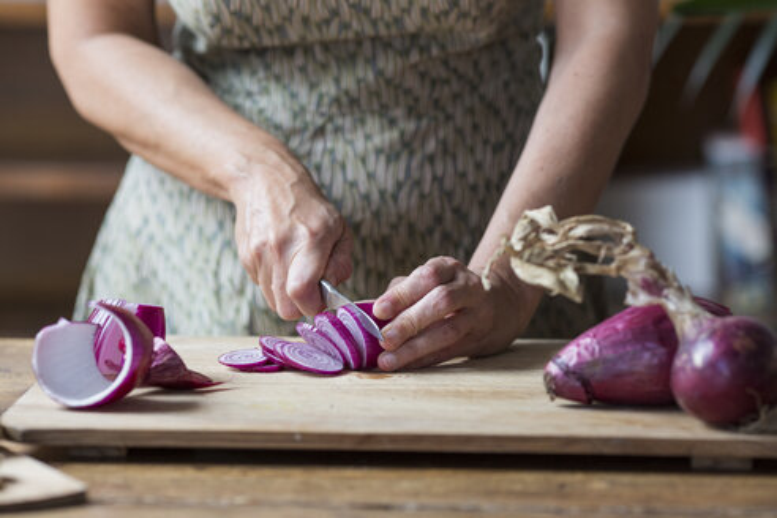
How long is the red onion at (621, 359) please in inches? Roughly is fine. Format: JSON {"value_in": 5}
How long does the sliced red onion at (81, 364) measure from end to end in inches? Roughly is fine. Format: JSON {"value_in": 3}
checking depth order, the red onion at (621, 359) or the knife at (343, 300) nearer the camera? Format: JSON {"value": "red onion"}
